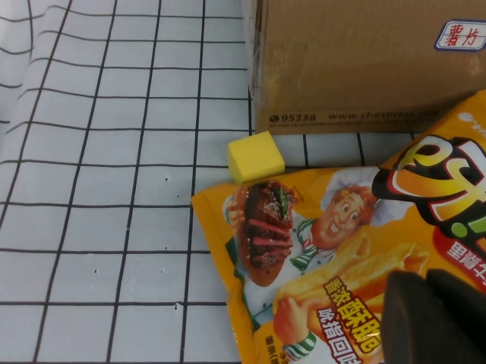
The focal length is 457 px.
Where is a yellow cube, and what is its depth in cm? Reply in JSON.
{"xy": [255, 156], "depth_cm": 36.1}
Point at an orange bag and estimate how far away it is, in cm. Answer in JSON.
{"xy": [334, 228], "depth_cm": 29.3}
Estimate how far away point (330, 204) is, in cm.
30.8
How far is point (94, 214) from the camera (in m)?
0.373
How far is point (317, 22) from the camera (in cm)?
30.8
